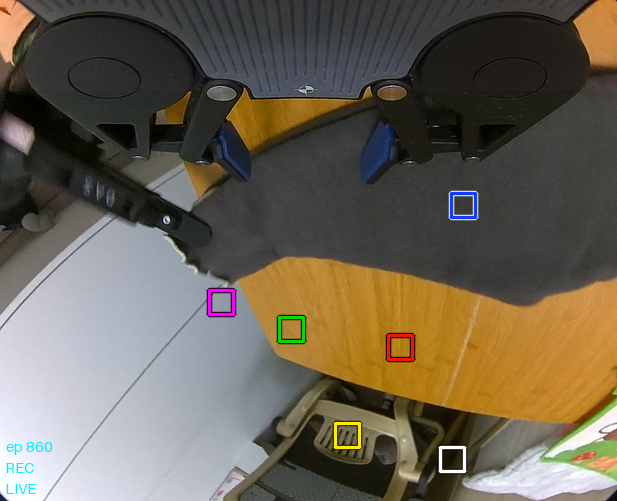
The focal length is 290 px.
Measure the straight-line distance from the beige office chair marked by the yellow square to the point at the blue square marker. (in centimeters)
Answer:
About 82 cm
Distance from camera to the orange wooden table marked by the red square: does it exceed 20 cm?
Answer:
Yes
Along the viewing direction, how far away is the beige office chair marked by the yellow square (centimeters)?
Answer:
About 72 cm
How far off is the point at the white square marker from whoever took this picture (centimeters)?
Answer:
About 99 cm
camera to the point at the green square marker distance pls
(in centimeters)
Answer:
About 35 cm
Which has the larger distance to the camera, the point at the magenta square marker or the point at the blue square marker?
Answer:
The point at the magenta square marker
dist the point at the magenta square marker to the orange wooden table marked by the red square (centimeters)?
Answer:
About 74 cm
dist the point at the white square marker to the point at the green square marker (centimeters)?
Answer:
About 135 cm
